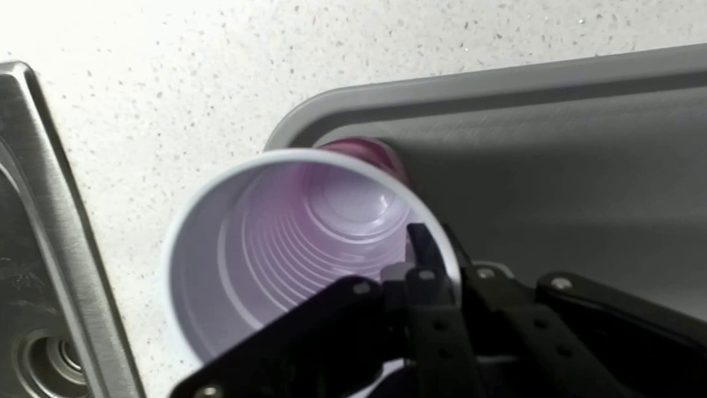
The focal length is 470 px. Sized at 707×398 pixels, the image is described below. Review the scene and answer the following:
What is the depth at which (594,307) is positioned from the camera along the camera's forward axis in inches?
4.39

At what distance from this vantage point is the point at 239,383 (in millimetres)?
88

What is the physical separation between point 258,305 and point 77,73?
7.47 inches

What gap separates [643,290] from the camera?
0.838ft

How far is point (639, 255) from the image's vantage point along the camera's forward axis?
250 millimetres

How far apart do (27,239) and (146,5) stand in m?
0.192

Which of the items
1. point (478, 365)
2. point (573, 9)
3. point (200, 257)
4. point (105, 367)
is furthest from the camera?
point (105, 367)

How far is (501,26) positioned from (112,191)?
0.804 feet

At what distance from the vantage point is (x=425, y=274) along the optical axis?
128 millimetres

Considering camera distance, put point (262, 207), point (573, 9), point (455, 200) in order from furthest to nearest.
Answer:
point (455, 200) → point (573, 9) → point (262, 207)

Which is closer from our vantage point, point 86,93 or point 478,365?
point 478,365

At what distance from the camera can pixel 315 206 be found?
0.770 ft

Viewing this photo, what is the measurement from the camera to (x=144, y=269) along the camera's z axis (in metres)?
0.306

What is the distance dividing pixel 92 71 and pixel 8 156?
0.285 ft

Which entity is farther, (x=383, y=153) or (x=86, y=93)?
(x=86, y=93)

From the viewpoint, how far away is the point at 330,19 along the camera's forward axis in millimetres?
242

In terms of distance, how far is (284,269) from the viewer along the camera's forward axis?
0.679ft

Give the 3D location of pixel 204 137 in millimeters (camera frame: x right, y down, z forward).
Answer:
(-87, -36, 271)

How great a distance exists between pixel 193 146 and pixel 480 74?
0.541ft

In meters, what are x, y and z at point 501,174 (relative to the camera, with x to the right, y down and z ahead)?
(0.078, -0.013, 0.249)

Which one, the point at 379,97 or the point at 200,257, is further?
the point at 379,97

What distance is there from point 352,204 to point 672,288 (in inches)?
6.99

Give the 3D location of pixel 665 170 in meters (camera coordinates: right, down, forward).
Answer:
(0.155, -0.014, 0.236)
